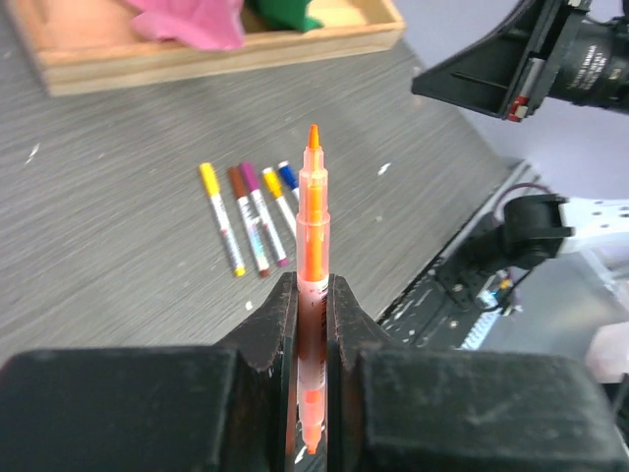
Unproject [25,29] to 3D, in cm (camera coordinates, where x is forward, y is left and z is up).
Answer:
(38.2, 29.0, 20.8)

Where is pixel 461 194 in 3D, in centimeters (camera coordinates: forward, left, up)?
(66.5, -25.4, 7.5)

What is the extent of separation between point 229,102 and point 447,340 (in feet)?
1.444

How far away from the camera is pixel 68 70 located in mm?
395

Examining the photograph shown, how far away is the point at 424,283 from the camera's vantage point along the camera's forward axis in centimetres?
55.2

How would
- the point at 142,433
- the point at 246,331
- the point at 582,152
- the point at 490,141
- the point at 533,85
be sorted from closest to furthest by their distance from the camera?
the point at 142,433
the point at 246,331
the point at 533,85
the point at 582,152
the point at 490,141

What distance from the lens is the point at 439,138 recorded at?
0.696 metres

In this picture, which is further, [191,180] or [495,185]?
[495,185]

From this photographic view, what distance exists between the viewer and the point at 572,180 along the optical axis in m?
0.756

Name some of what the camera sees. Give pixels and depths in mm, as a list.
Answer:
- orange pen (314,211): 108 mm

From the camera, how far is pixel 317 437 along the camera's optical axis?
15.6 centimetres

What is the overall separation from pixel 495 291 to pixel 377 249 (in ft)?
0.730

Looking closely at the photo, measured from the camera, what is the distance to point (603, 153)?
697mm

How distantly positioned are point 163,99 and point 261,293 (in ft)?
0.883

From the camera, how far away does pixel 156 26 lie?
0.441m

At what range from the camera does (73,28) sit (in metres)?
0.452

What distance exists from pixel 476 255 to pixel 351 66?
37.6 cm

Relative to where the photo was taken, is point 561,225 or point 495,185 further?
point 495,185
